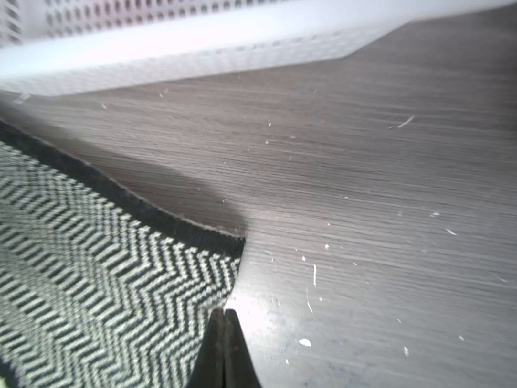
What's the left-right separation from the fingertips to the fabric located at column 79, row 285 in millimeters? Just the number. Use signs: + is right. -142
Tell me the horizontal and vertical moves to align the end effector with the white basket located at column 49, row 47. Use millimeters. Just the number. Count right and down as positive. [-82, -99]
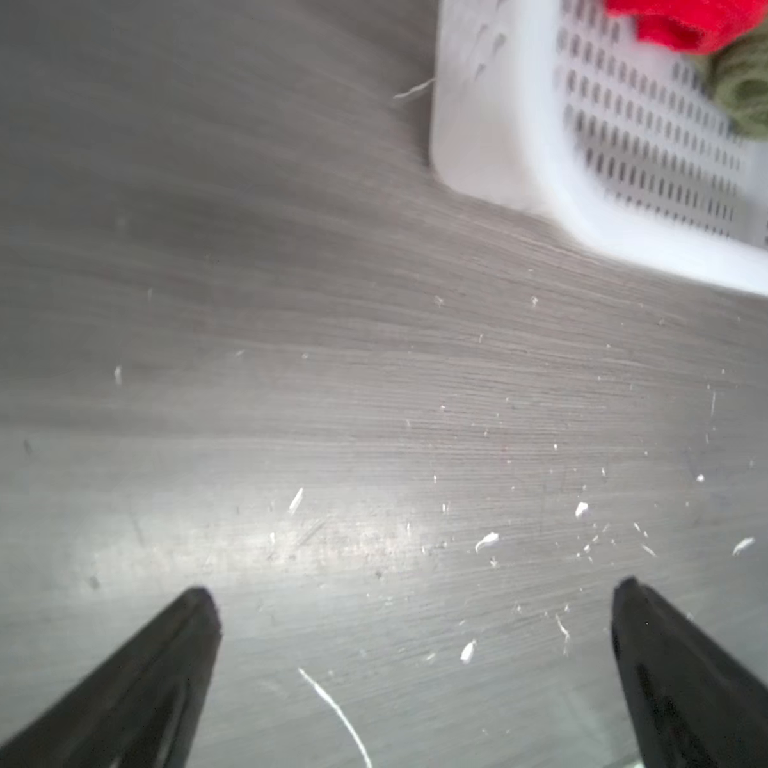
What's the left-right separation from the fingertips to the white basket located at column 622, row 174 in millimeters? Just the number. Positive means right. +130
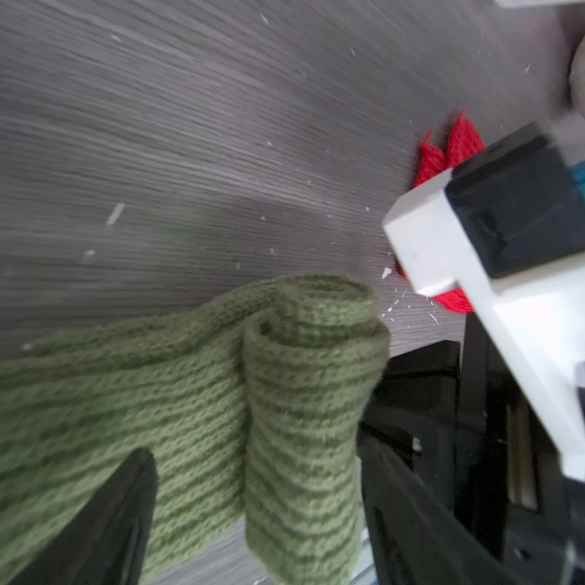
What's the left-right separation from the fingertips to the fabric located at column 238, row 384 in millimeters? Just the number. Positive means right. -5
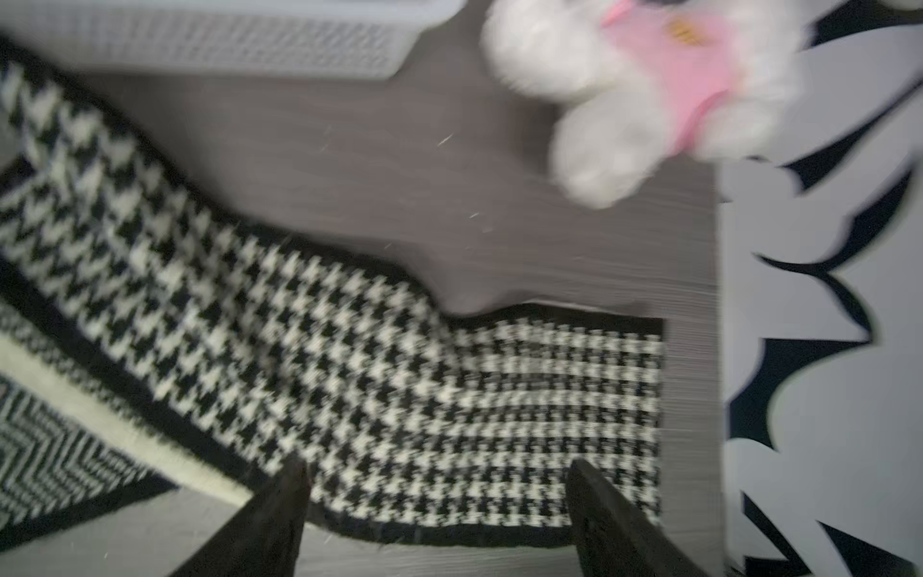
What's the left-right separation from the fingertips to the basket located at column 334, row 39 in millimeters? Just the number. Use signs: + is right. -81
